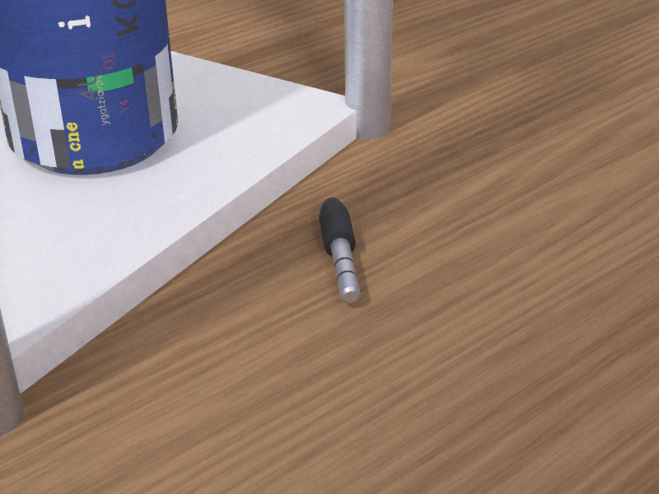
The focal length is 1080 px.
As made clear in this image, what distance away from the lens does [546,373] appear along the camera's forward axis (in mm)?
308

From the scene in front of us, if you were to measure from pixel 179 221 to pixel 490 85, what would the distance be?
6.99 inches

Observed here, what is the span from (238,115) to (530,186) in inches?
4.58

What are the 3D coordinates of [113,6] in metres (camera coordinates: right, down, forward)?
(-0.070, -0.078, 0.350)

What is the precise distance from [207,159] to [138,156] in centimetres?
2.5

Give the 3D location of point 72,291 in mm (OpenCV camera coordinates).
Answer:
(-77, 14, 324)

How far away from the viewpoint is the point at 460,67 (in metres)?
0.487

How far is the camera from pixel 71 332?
0.315 m

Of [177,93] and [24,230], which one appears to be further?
[177,93]

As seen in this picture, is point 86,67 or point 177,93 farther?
point 177,93

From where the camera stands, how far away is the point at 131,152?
0.379 m

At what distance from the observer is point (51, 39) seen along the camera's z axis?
350 mm

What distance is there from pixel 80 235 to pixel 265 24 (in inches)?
8.67

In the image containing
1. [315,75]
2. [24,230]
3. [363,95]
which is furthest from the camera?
[315,75]

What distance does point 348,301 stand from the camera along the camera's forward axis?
1.089 feet

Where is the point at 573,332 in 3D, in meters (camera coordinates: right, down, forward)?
(0.073, 0.026, 0.323)

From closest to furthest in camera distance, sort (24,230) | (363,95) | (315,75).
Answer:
(24,230), (363,95), (315,75)

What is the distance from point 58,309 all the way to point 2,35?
3.97 inches

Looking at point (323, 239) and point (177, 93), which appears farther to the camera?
point (177, 93)

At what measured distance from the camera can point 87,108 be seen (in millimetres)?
364

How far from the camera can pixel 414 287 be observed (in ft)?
1.129

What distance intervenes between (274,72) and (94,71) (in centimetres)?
14.1

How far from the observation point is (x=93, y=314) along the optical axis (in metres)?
0.322
